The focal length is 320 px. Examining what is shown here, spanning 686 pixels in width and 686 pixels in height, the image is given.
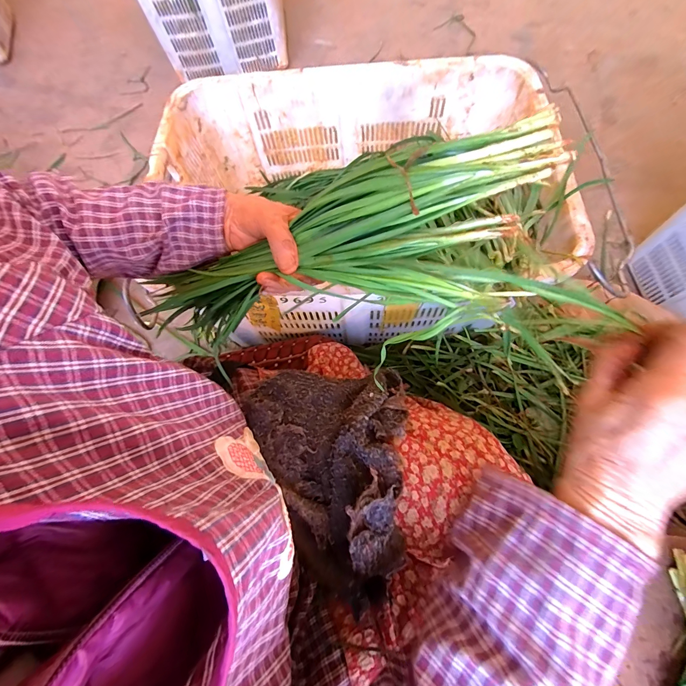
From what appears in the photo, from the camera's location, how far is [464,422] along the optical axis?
382 millimetres

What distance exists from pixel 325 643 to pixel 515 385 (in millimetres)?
492

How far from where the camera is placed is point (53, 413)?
146 millimetres

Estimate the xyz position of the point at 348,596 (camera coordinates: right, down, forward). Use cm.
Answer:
(0.6, 26.0, 33.0)

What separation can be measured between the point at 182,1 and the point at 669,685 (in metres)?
1.64

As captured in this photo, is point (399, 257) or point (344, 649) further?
point (344, 649)

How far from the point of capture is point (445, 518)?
29.4 centimetres

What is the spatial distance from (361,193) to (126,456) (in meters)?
0.23

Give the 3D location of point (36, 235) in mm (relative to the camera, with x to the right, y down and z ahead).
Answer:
(-248, -88, 262)

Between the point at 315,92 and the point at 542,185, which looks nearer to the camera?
the point at 542,185

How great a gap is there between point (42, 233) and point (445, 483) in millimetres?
407

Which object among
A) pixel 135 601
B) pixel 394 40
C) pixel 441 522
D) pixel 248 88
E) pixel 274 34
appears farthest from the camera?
pixel 394 40

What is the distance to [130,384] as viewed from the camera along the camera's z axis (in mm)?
195

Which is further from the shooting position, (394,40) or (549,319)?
(394,40)

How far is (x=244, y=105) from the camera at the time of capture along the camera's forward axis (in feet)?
2.15

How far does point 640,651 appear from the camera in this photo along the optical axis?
0.908ft

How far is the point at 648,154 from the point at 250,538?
1.47m

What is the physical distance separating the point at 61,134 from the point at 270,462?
160.8 cm

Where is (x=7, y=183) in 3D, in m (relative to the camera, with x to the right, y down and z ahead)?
(-0.289, -0.137, 0.277)

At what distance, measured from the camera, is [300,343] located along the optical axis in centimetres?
57.4

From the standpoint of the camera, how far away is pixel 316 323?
0.60 m

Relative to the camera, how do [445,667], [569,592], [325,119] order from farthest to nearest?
[325,119], [445,667], [569,592]

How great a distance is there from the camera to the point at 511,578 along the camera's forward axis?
0.658 feet
